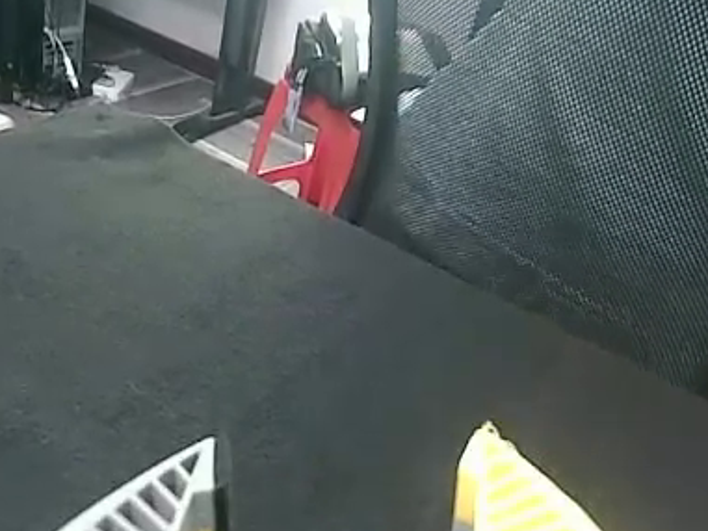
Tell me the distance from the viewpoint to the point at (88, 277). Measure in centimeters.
45.6 centimeters
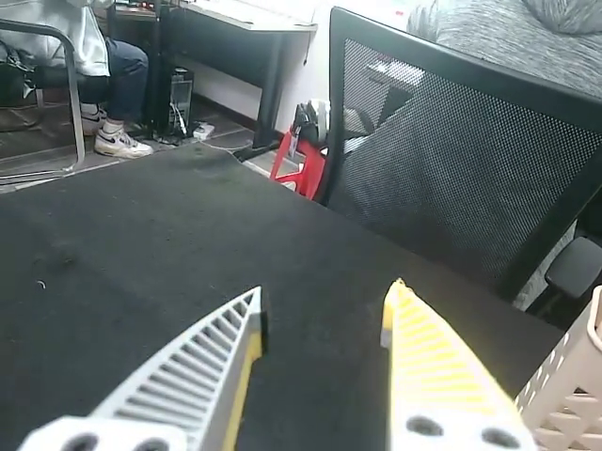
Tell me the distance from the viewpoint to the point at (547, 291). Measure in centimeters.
77.5 centimeters
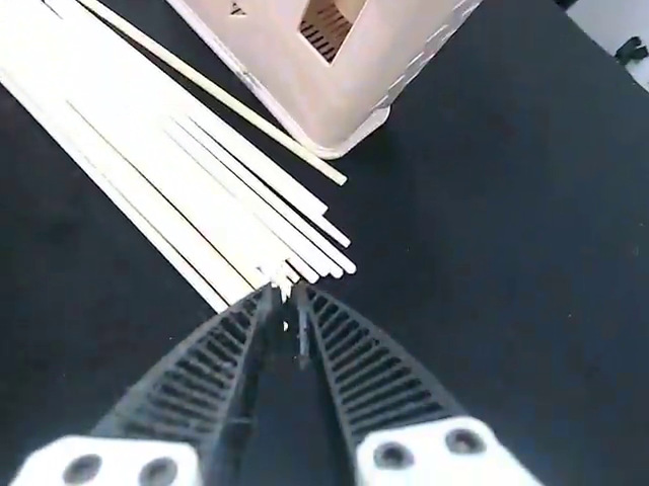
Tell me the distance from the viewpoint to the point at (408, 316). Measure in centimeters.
24.1 centimeters
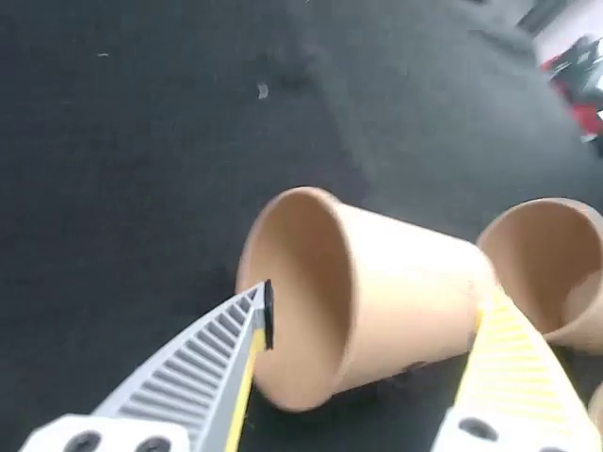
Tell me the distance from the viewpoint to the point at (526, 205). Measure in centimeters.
22.6 centimeters
